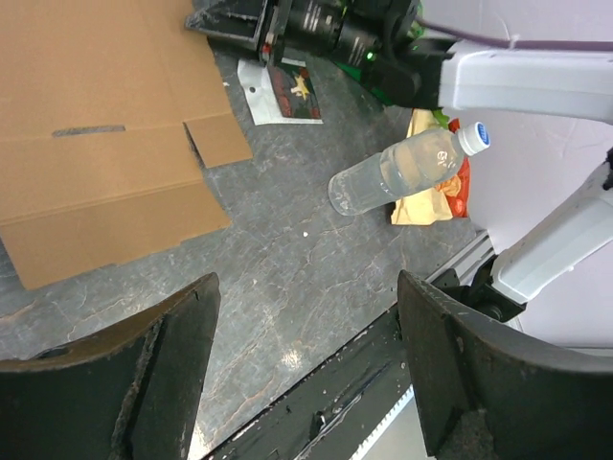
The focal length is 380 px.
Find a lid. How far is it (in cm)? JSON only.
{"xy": [473, 138], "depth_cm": 38.3}
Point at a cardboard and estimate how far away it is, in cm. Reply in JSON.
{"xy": [109, 86], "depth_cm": 34.8}
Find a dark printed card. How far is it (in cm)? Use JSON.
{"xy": [292, 85], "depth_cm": 51.1}
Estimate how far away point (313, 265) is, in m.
0.475
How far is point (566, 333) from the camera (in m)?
0.782
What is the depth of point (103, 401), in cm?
6.6
